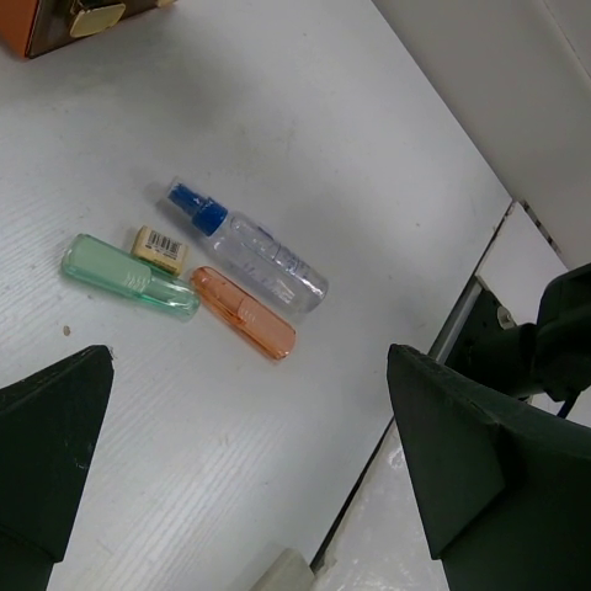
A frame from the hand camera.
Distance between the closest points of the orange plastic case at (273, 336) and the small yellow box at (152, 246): 1.0 cm
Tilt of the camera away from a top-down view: 43 deg
